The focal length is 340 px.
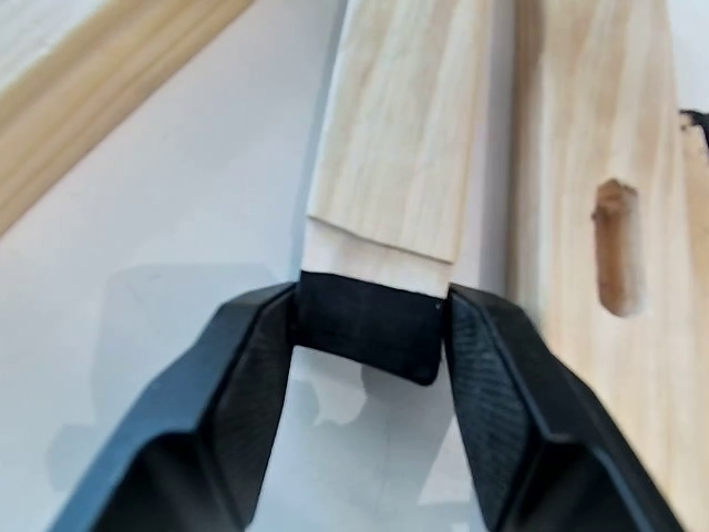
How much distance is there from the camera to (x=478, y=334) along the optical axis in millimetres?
72

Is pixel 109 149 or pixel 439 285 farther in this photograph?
pixel 109 149

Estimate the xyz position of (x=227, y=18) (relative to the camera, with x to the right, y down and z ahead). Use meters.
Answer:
(-0.048, -0.095, 0.121)

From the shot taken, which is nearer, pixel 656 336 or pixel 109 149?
pixel 656 336

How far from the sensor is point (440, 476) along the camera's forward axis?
0.096 meters

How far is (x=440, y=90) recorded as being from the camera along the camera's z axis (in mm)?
99

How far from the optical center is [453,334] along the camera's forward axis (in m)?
0.086

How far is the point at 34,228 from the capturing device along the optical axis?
0.347ft

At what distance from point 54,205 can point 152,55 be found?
0.189 ft

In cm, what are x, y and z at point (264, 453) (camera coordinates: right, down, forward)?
(-2.1, 3.7, 7.2)

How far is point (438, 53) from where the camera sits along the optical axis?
0.101 m

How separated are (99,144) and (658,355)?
18.1 cm

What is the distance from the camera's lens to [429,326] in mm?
87

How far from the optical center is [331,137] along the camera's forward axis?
97mm

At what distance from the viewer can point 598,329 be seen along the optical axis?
3.50 inches

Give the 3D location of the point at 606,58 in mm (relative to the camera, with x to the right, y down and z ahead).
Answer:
(77, -70, 104)

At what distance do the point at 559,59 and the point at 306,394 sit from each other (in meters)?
0.129

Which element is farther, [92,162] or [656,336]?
[92,162]

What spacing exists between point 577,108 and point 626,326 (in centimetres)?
6.5

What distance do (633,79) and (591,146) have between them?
0.029 m
